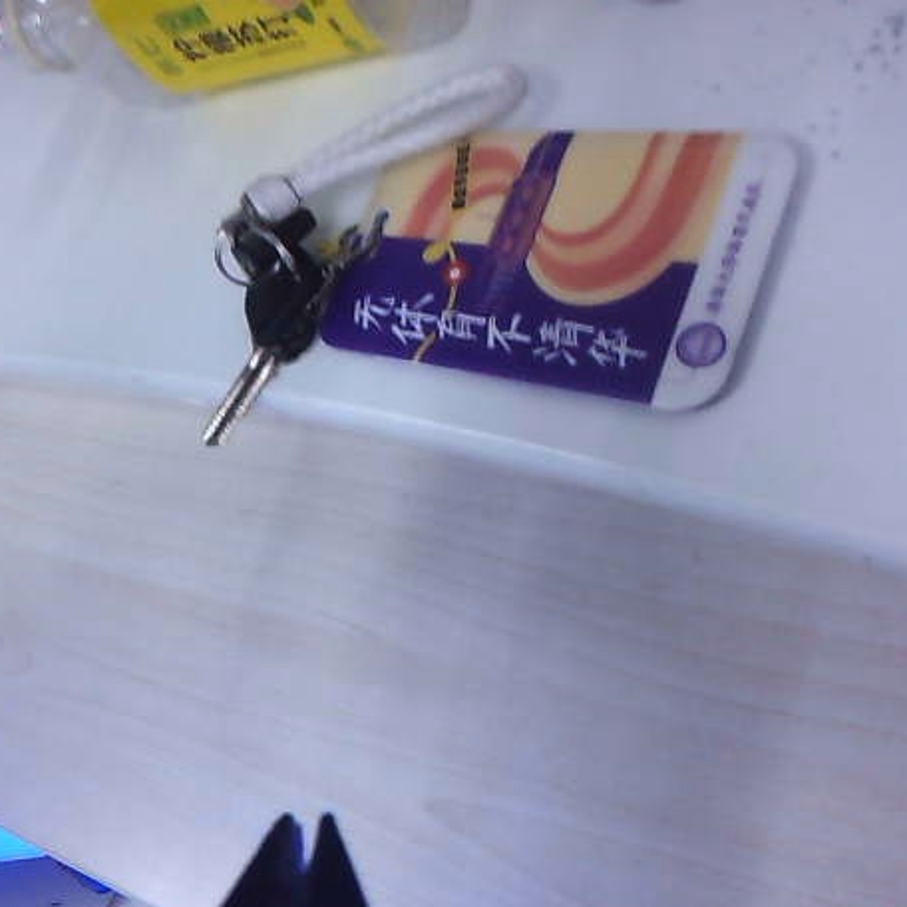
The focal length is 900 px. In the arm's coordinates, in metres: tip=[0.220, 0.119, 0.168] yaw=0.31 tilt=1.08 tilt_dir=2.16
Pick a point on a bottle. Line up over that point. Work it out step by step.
Bottle: pixel (180, 48)
Spot straight below the gripper: (660, 889)
Offset right in the image ≈ -0.100 m
Offset up in the image ≈ 0.236 m
Image right, in the arm's axes = (cos(yaw), sin(yaw)) = (cos(0.31), sin(0.31)) = (0.952, 0.305)
Image up, in the arm's axes = (-sin(yaw), cos(yaw)) = (-0.305, 0.952)
Move = offset right × image right + offset up × image up = -0.100 × (0.952, 0.305) + 0.236 × (-0.305, 0.952) = (-0.167, 0.194) m
Target = tip + move = (0.220, 0.119) + (-0.167, 0.194) = (0.053, 0.313) m
Length of the move = √((-0.167)² + 0.194²) = 0.256 m
Lined up to begin with (within 0.02 m)? 0.256 ≥ 0.02, so no
